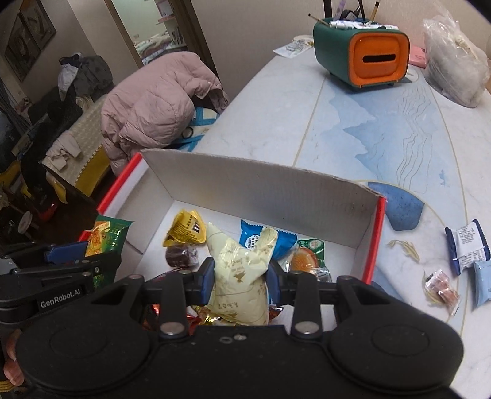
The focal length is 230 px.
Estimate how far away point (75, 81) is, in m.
1.190
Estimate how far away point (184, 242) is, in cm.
28.1
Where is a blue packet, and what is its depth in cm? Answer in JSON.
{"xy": [251, 232], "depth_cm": 25.2}
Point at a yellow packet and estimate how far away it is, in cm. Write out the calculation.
Location: (188, 229)
Edge pixels: (181, 209), (184, 243)
Span in the image = sqrt((184 - 181)^2 + (243 - 209)^2) = 34 px
True span ≈ 4.4 cm
Distance = focal length * true span / span in the image = 230 * 4.4 / 34 = 29.8 cm
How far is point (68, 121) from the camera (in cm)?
121.3
